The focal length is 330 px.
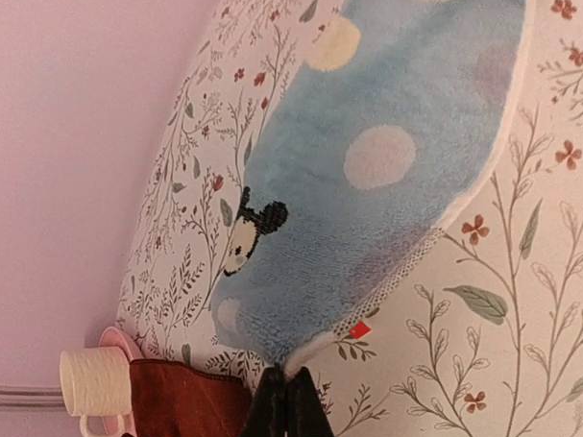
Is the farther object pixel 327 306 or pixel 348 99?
pixel 348 99

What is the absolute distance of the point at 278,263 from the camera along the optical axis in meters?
0.204

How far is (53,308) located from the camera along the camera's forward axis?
0.386 metres

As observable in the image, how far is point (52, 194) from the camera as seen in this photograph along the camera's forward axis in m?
0.352

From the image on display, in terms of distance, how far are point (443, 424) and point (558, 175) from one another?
0.137 meters

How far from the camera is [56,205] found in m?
0.359

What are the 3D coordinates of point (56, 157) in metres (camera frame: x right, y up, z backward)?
(-0.304, 0.079, -0.343)

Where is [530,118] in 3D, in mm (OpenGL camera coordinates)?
(123, 51, -132)

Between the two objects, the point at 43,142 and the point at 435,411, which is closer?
the point at 435,411

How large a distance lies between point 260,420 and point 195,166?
305 mm

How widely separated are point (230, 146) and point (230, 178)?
0.033m

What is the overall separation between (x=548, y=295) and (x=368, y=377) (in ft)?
0.352

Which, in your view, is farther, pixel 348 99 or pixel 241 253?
pixel 241 253

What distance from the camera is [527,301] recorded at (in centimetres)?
12.2

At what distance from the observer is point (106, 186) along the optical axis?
40.2 centimetres

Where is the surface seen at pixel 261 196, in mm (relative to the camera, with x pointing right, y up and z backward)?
(-21, 16, -230)

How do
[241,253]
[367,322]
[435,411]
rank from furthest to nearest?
[241,253]
[367,322]
[435,411]

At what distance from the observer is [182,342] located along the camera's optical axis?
30.3cm

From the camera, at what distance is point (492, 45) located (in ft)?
0.480

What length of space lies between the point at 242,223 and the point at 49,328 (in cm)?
39.8

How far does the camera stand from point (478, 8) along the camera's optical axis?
5.97 inches

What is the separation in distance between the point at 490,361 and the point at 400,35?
200mm

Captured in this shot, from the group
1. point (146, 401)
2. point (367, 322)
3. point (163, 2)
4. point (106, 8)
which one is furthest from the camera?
point (163, 2)
